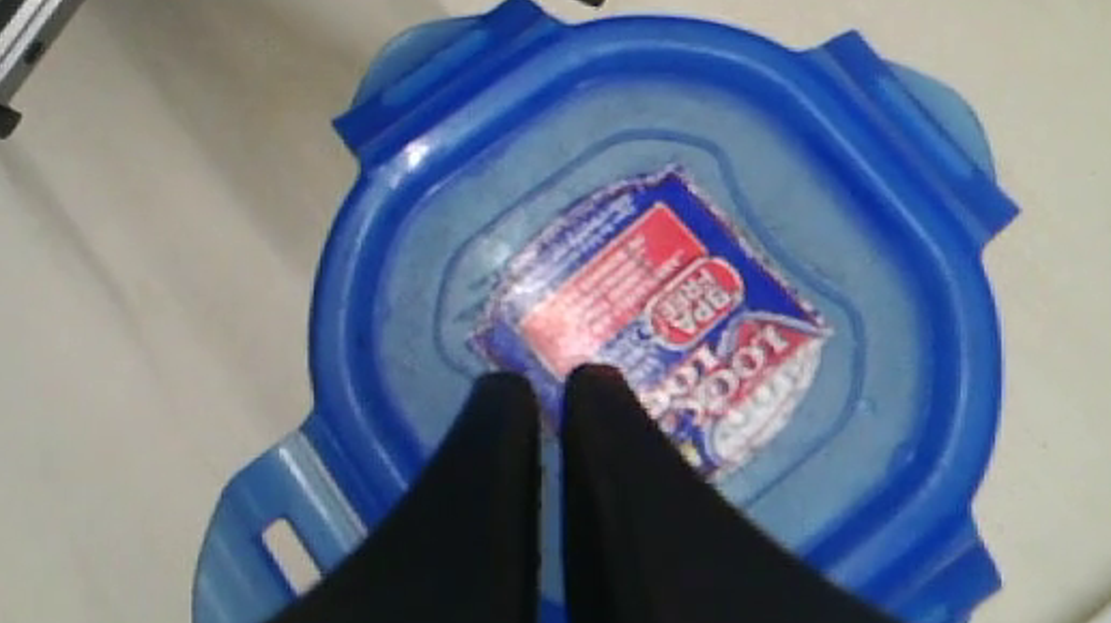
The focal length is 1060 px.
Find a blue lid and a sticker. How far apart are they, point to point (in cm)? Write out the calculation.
Blue lid: pixel (766, 138), depth ~ 13.6 cm
Sticker: pixel (669, 306), depth ~ 13.1 cm
Gap across the image ~ 2.5 cm
Depth gap = 13.6 - 13.1 = 0.5 cm
Distance = sqrt(gap across the image**2 + depth gap**2) = sqrt(2.5**2 + 0.5**2) = 2.5 cm
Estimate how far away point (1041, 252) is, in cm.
29.8
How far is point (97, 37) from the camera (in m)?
0.33
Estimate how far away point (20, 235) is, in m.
0.32
